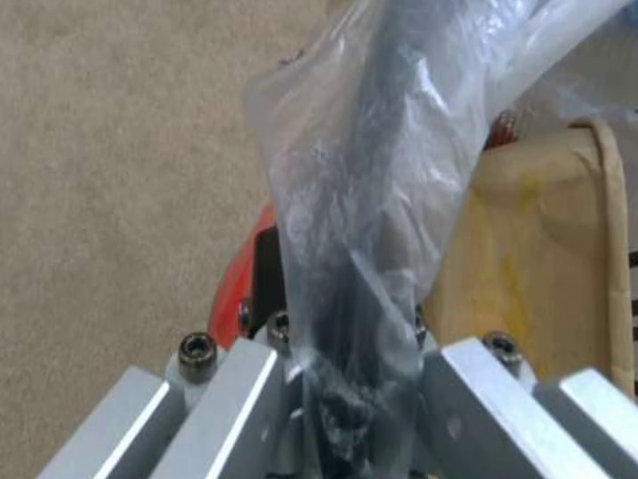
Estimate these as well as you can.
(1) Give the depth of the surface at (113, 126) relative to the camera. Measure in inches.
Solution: It's about 21.0 inches away.
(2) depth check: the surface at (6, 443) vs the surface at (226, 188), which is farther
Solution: The surface at (226, 188) is the farther one.
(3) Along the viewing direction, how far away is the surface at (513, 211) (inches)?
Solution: 6.3 inches from the camera.
